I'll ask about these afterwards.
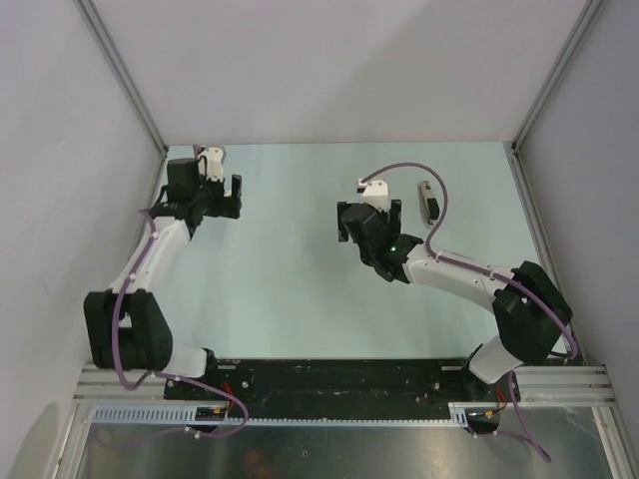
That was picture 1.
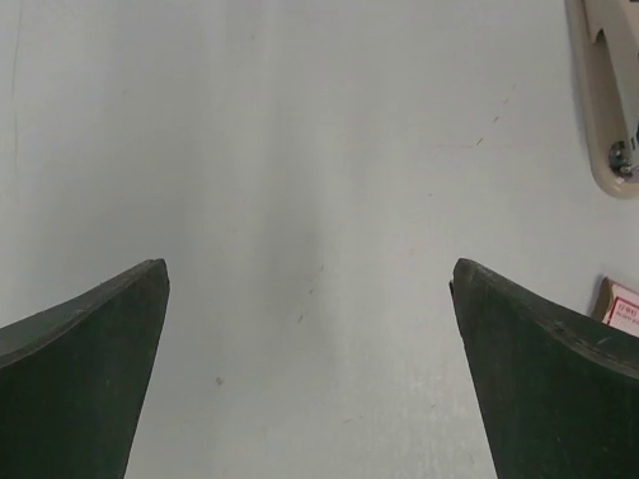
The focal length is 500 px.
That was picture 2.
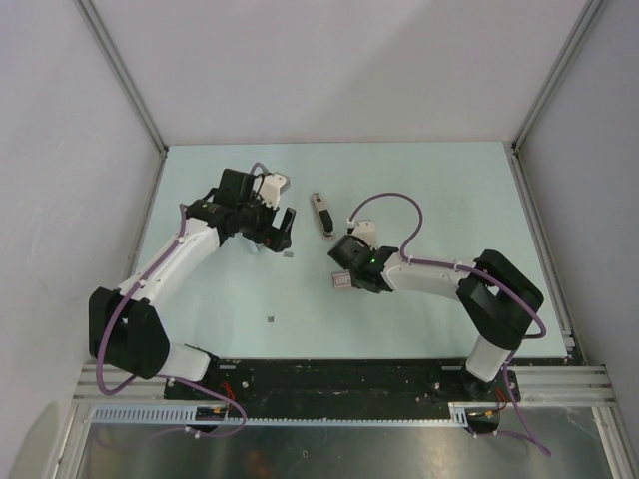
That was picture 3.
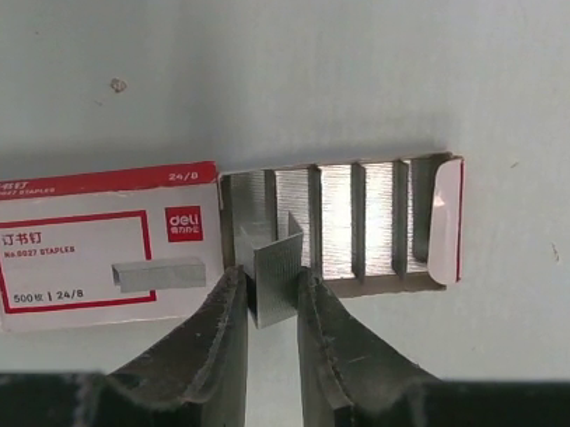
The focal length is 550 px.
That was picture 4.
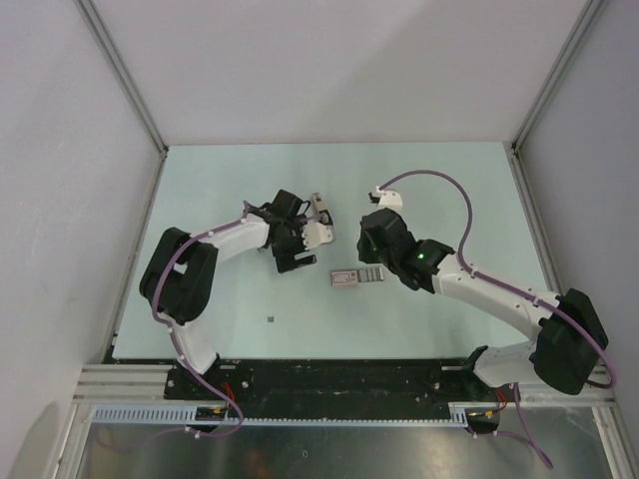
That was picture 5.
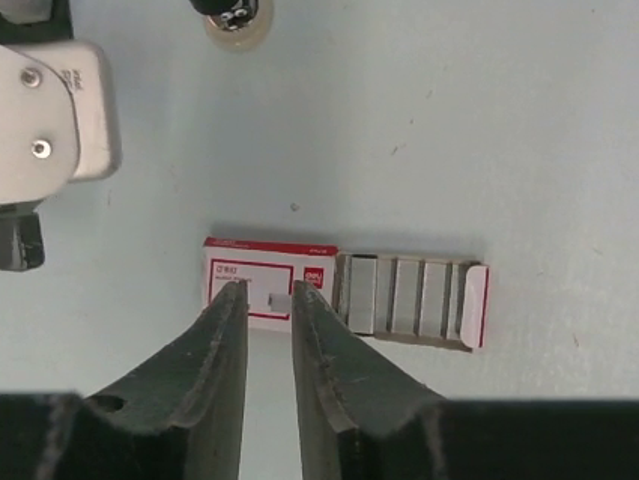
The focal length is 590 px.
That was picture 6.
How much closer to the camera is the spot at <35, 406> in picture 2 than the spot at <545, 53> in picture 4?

77 millimetres.

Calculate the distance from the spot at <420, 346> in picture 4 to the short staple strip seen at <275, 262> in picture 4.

Approximately 65 millimetres.

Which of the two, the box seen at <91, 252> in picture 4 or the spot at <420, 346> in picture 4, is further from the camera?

The spot at <420, 346> in picture 4.

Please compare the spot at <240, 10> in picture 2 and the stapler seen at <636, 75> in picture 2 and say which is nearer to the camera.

The stapler seen at <636, 75> in picture 2.

